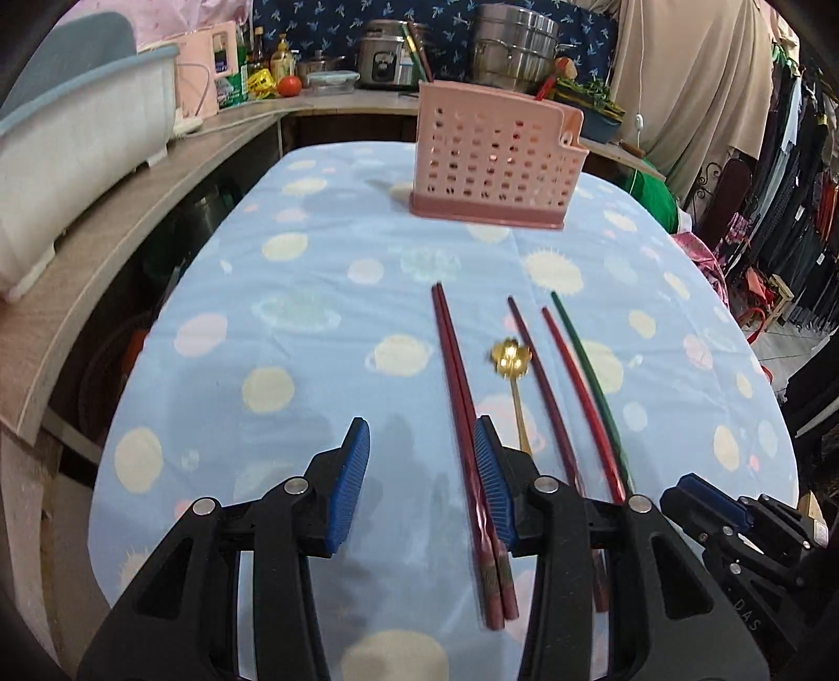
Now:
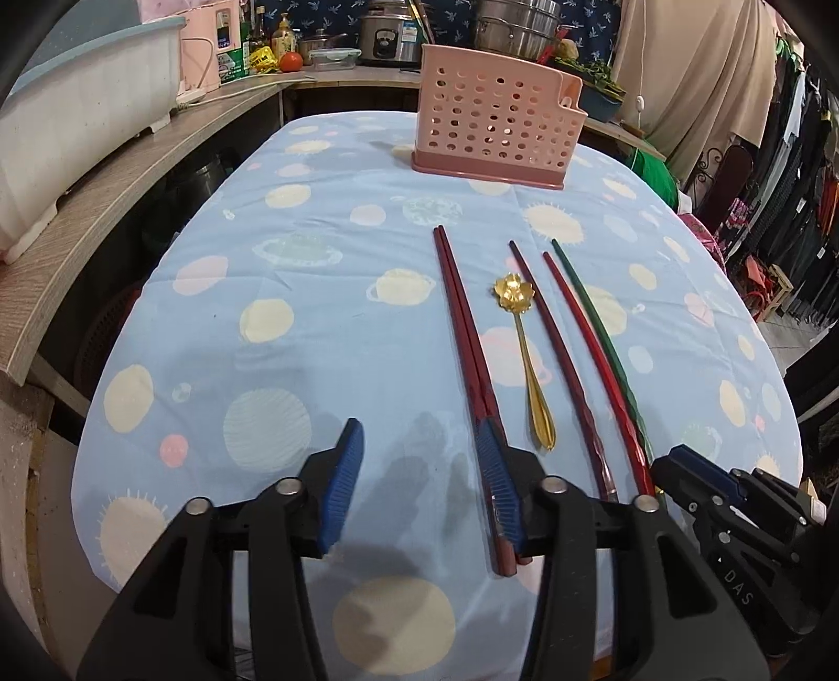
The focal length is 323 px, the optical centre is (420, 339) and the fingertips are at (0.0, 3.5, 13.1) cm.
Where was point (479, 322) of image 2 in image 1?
[475, 390]
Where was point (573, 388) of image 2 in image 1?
[565, 455]
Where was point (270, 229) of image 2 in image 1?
[268, 286]
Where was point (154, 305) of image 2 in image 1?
[157, 364]
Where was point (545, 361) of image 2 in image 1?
[540, 428]
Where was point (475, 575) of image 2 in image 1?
[469, 631]
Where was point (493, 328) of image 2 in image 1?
[489, 396]
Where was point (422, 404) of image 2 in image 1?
[419, 479]
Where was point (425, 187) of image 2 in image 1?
[423, 235]
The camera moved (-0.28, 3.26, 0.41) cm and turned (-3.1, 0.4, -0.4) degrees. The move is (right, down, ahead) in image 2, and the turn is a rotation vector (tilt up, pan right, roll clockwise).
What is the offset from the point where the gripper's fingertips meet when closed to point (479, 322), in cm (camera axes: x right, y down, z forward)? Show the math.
In image 1: (475, 390)
Lens distortion: small
Without the rotation = (475, 390) rotated by (3.1, -0.4, 0.4) degrees = (472, 373)
Parallax in y = 373 − 322 = 51 px
Pixels from centre = 373 − 339 = 34 px
Depth = (focal length × move down − pixels from centre × move ahead) / parallax = (323 × 3.26 − 34 × 0.41) / 51 = (1052.98 − 13.94) / 51 = 1039.04 / 51 = 20.4 cm
Right of the camera = (x − centre x) × depth / focal length = (479 − 420) × 20.4 / 323 = 3.7 cm
Down from the camera = (y − centre y) × depth / focal length = (322 − 339) × 20.4 / 323 = -1.1 cm
From the fingertips = (right, down, depth) − fingertips = (3.7, -1.1, 20.4) − (0.0, 3.5, 13.1) = (3.7, -4.6, 7.3) cm
Would the fingertips close on that exact spot? no
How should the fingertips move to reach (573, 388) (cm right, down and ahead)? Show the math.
In image 1: (565, 455)
Lens distortion: too large to triangulate
Estimated depth ≈ 17.2 cm
Right of the camera ≈ 8.9 cm
Down from the camera ≈ 2.8 cm
From the fingertips = (right, down, depth) − fingertips = (8.9, 2.8, 17.2) − (0.0, 3.5, 13.1) = (8.9, -0.7, 4.1) cm
Would the fingertips close on that exact spot? no
